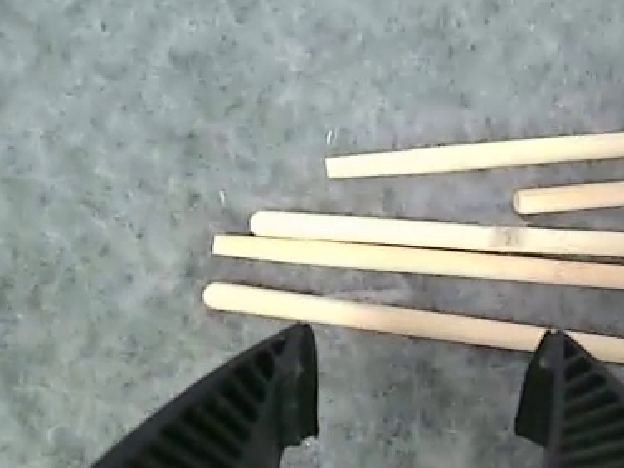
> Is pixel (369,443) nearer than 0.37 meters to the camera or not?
Yes.
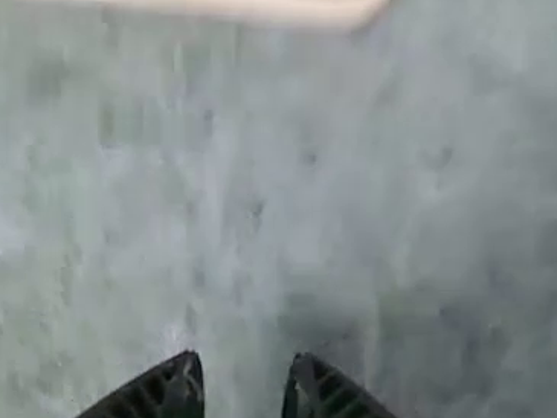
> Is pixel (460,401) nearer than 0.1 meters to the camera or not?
No.
